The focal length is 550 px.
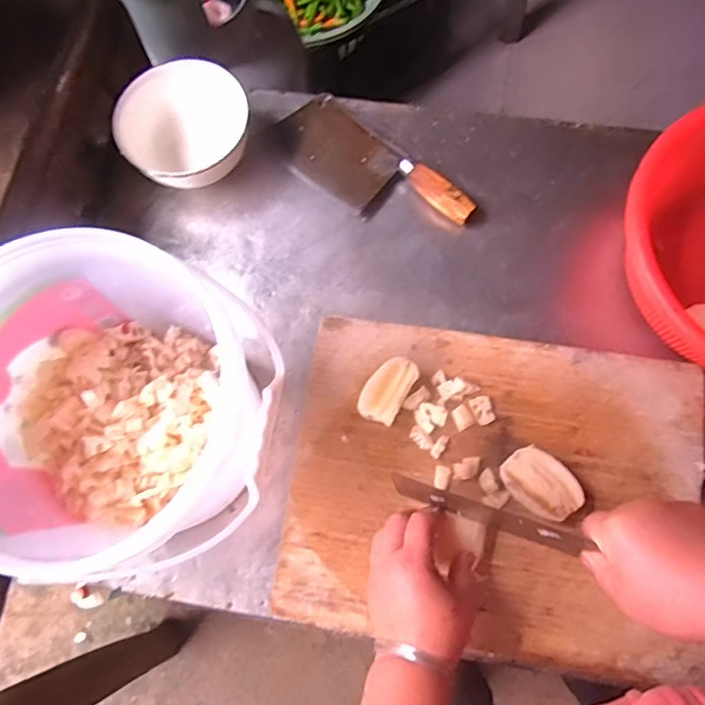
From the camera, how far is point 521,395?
56.6cm

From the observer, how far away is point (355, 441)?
562 mm

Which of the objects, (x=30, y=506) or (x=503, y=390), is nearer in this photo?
(x=30, y=506)

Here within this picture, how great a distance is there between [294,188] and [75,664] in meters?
0.749

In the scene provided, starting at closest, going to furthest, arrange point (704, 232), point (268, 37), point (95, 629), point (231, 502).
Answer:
point (231, 502) → point (704, 232) → point (268, 37) → point (95, 629)

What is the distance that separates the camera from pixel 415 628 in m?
0.428

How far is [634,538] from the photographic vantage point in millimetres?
359

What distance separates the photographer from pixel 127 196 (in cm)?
68.5

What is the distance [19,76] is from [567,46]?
1310 millimetres

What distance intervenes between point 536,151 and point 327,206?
0.258m

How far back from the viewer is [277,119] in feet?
2.273

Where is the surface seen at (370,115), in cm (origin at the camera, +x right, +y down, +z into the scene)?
(2.2, -28.9, 67.7)

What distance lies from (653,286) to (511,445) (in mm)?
199

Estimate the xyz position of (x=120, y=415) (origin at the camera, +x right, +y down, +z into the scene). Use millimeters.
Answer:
(-214, 58, 511)

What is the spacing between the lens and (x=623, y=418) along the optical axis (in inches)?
21.89

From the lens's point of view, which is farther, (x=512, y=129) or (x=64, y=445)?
(x=512, y=129)

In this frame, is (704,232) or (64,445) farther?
(704,232)

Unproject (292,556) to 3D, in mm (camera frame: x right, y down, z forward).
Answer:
(-57, 195, 530)

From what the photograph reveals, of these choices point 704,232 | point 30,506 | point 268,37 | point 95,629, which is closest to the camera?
point 30,506

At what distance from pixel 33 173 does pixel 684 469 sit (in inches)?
28.11

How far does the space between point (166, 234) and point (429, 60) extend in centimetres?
104.3

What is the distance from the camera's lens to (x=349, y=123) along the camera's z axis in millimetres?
674

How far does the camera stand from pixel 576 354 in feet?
1.874
